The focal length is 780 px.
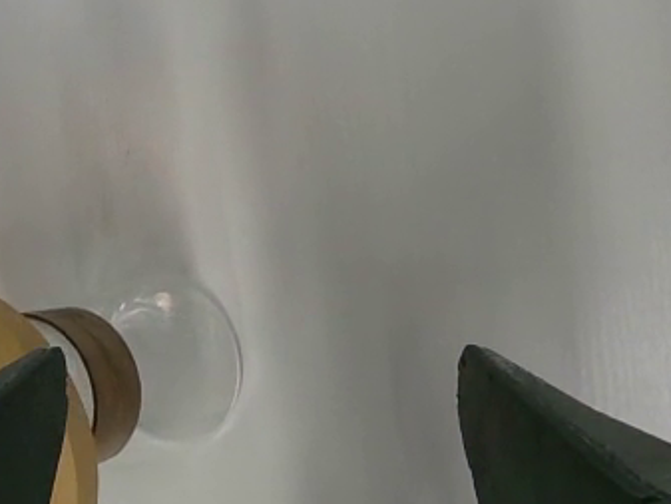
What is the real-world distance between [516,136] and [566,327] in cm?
8.3

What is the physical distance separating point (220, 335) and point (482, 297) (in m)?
0.131

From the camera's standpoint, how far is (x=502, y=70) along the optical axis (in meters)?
0.340

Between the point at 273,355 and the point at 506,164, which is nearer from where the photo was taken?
the point at 506,164

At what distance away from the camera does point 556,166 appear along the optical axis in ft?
1.092

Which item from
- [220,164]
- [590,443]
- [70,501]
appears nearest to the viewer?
[590,443]

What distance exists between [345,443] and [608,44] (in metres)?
0.206

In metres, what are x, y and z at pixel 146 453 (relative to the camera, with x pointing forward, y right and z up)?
(0.404, -0.101, -0.107)

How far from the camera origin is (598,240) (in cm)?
32.8

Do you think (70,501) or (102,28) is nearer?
(70,501)

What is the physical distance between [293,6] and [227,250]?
0.397 ft

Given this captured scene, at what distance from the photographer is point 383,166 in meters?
0.358

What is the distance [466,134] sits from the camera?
34.5 centimetres

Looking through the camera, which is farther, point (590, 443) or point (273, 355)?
point (273, 355)

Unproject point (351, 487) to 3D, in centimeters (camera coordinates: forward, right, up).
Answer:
(36.5, 0.7, -11.0)

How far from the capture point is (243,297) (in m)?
0.383

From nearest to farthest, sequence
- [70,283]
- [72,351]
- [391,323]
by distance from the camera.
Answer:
[72,351] → [391,323] → [70,283]

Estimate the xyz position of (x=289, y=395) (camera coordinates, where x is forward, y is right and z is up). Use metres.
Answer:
(0.375, -0.023, -0.069)

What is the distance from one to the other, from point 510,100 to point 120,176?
0.202 metres

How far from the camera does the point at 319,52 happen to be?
1.209ft

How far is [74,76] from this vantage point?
1.370ft

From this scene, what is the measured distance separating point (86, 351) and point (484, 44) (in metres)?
0.210

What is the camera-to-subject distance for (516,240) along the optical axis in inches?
13.33
